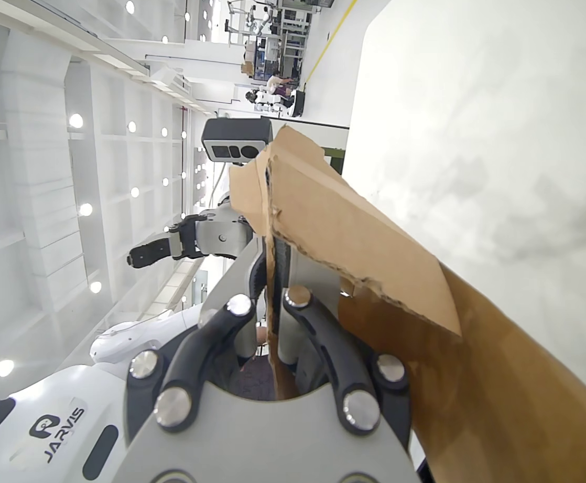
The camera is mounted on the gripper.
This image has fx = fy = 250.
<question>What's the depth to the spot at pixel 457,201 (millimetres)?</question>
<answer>269</answer>
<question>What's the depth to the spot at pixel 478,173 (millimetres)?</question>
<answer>242</answer>
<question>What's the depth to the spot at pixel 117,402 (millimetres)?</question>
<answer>351</answer>
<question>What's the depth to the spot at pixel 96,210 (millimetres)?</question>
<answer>4675</answer>
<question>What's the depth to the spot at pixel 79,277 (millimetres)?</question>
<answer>4337</answer>
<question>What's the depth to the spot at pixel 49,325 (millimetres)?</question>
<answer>3650</answer>
